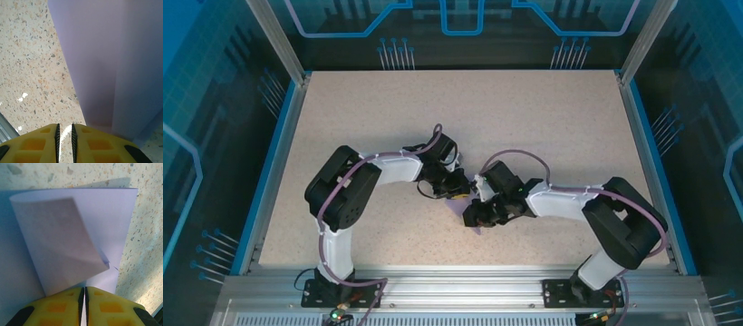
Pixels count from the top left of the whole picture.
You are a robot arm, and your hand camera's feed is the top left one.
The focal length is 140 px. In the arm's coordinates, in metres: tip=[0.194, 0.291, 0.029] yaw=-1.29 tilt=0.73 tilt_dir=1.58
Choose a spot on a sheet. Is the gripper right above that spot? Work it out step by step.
Sheet: pixel (110, 62)
Spot straight below the gripper: (83, 117)
Offset right in the picture ~ 0.018 m
Offset up in the picture ~ 0.044 m
Picture right, in the arm's axes = (cos(yaw), sin(yaw)) = (cos(-1.29), sin(-1.29)) = (0.277, -0.961)
Picture up, in the arm's axes = (-sin(yaw), cos(yaw)) = (0.961, 0.277)
Move = offset right * picture right + offset up * picture up = 0.018 * (0.277, -0.961) + 0.044 * (0.961, 0.277) = (0.047, -0.005) m
Goal = tip + move = (0.194, 0.291) + (0.047, -0.005) = (0.241, 0.286) m
Distance to move = sqrt(0.047**2 + (-0.005)**2) = 0.047 m
Lined up (within 0.02 m)? 0.047 >= 0.02, so no
